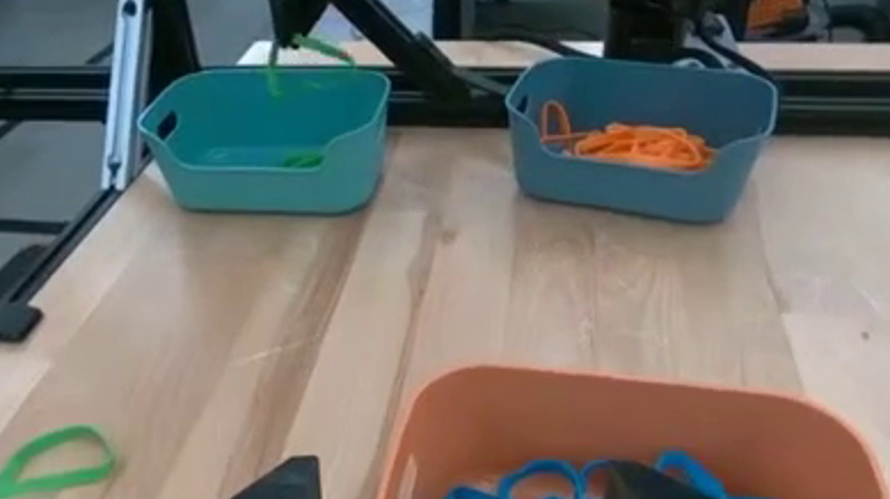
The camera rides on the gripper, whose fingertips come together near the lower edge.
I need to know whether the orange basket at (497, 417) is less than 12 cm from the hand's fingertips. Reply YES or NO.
NO.
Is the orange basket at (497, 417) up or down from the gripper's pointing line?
Down.
